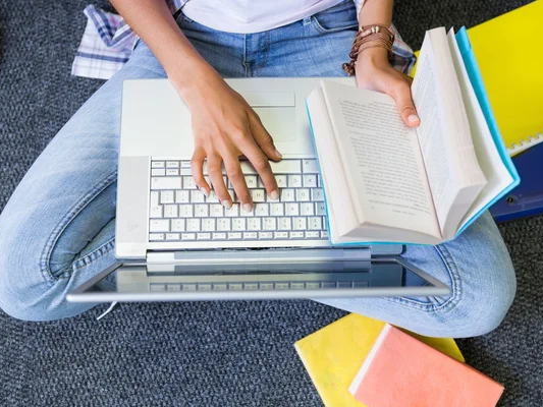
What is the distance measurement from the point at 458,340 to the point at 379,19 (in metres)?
0.63

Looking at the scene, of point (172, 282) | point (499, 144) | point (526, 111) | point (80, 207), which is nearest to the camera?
point (499, 144)

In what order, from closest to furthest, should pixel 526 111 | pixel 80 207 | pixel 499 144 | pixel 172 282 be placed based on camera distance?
pixel 499 144 → pixel 172 282 → pixel 80 207 → pixel 526 111

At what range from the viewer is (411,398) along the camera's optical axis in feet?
3.65

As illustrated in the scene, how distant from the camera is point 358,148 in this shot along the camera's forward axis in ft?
2.31

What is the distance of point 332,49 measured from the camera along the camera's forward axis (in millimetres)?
970

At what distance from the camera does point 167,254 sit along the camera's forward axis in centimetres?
78

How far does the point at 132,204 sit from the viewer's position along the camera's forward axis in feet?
2.61

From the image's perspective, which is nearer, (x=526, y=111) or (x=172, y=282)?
(x=172, y=282)

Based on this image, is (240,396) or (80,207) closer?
(80,207)

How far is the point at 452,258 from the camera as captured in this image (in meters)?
0.86

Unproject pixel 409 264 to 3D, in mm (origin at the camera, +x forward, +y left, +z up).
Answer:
(783, -177, -78)

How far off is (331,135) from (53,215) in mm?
431

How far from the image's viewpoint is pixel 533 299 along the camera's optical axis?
121cm

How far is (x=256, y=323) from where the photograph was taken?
1.19 m

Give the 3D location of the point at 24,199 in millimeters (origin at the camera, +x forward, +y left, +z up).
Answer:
(895, 365, 5)

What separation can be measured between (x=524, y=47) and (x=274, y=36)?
1.79 feet

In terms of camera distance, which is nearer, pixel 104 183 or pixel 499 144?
pixel 499 144

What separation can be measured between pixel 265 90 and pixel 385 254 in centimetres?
29

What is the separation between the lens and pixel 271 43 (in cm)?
97

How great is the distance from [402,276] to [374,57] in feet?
1.11

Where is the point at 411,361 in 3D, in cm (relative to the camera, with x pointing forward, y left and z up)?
(112, -26, -29)

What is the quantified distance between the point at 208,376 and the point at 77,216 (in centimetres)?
46
